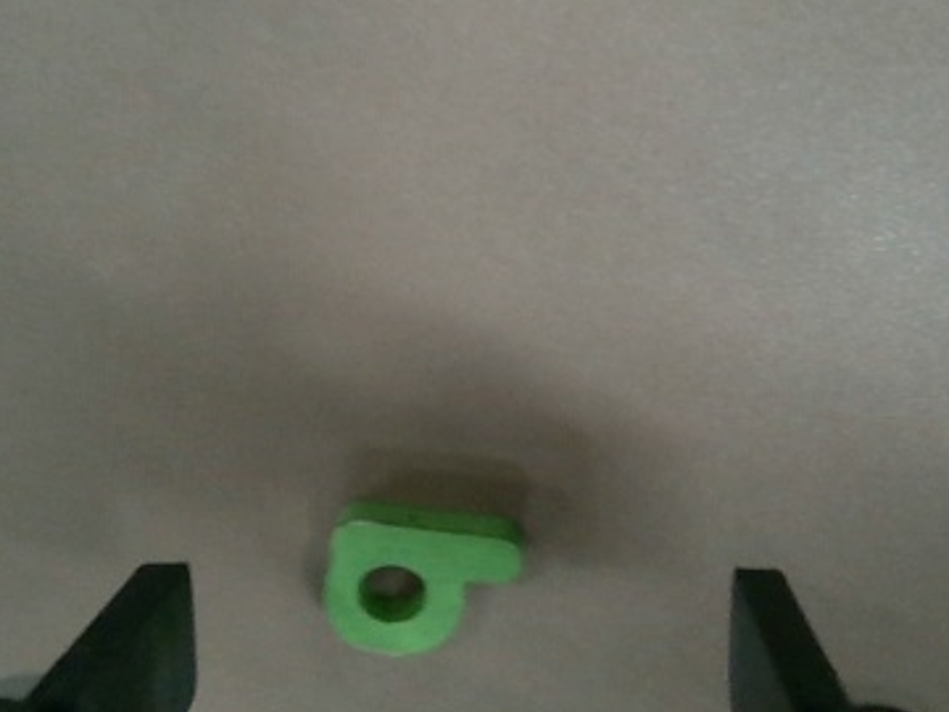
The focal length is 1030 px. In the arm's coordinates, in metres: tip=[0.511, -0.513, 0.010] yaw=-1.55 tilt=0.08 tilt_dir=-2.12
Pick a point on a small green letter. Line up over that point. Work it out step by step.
Small green letter: pixel (412, 568)
Spot straight below the gripper: (460, 617)
Offset right in the image ≈ -0.008 m
Offset up in the image ≈ 0.008 m
Image right, in the arm's axes = (cos(yaw), sin(yaw)) = (cos(-1.55), sin(-1.55)) = (0.021, -1.000)
Image up, in the arm's axes = (-sin(yaw), cos(yaw)) = (1.000, 0.021)
Move = offset right × image right + offset up × image up = -0.008 × (0.021, -1.000) + 0.008 × (1.000, 0.021) = (0.008, 0.008) m
Goal = tip + move = (0.511, -0.513) + (0.008, 0.008) = (0.519, -0.505) m
Distance to move = √(0.008² + 0.008²) = 0.011 m
Already lined up (within 0.02 m)? 0.011 < 0.02, so yes
